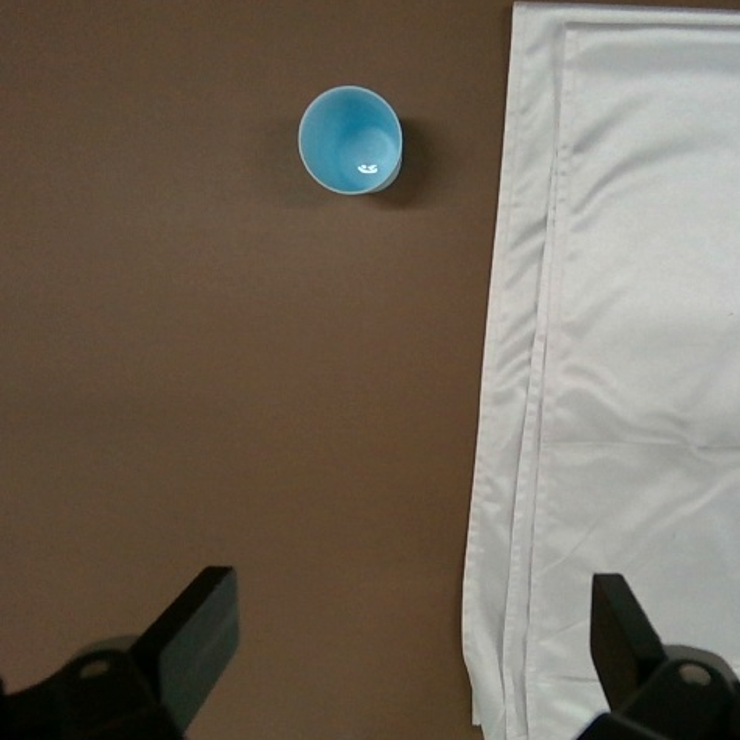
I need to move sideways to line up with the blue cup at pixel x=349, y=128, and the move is 7.8 cm left.
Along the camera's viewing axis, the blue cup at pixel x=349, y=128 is 50.9 cm out.
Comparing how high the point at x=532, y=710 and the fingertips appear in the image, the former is lower.
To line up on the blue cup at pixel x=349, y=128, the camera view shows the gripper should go up.
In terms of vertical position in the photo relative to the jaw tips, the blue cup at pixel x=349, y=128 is further up.
